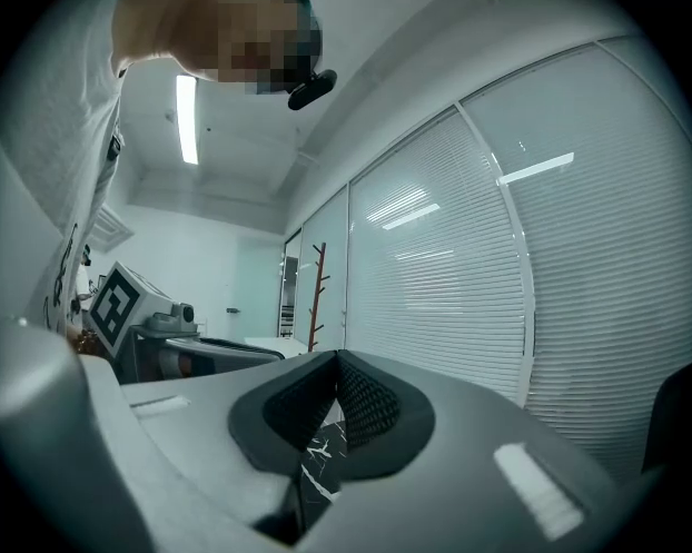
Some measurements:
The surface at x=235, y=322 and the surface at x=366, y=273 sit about 3.03m from each other.
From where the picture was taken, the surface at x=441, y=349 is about 0.74m away.
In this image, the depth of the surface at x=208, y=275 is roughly 2.71m.
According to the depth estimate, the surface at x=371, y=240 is 1.30m from the camera.
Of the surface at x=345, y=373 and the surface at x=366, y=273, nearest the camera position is the surface at x=345, y=373.
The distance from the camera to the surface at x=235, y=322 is 2.94m.
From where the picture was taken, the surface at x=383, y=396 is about 0.07m away.
